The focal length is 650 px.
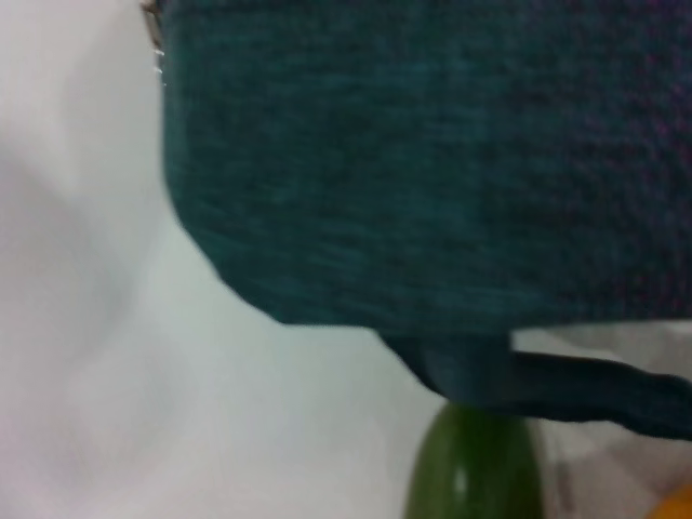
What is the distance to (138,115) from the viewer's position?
0.935ft

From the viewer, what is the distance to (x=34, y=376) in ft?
0.911

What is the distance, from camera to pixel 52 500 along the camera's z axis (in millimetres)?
269

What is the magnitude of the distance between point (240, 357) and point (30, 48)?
0.588 feet

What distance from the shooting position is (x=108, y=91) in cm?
29.1

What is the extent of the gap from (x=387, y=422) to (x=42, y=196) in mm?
181

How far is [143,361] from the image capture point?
26.7 centimetres

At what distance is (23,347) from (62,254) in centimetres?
4.2

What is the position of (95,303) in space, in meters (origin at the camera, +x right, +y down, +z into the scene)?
(-0.108, 0.017, 0.276)

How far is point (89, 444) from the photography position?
0.267m

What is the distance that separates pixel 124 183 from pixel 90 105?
0.137 feet

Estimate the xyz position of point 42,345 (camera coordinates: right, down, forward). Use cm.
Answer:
(-13.1, 3.5, 27.9)

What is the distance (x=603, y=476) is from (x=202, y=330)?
0.153 m

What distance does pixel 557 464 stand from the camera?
20.3 cm

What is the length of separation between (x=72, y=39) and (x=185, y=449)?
19.0 centimetres

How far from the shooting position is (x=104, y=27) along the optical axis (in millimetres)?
297

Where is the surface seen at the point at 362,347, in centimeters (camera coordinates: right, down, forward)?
(0.3, 3.1, 24.1)

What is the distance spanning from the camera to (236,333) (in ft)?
0.837
